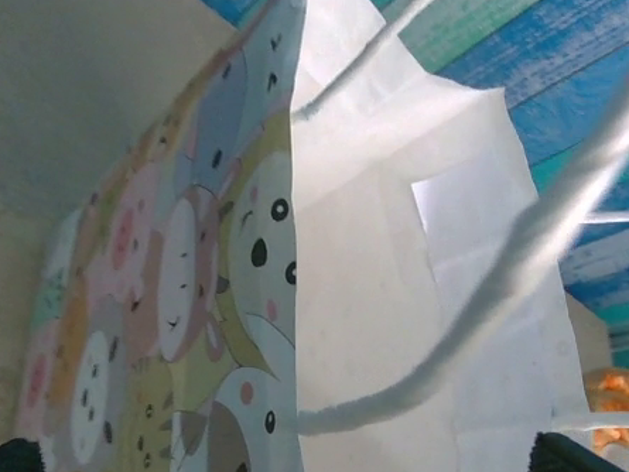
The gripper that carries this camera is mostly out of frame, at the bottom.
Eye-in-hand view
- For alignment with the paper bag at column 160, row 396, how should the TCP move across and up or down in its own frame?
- left by 0.037 metres; down by 0.034 metres
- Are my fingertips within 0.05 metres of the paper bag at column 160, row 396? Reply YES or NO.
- NO
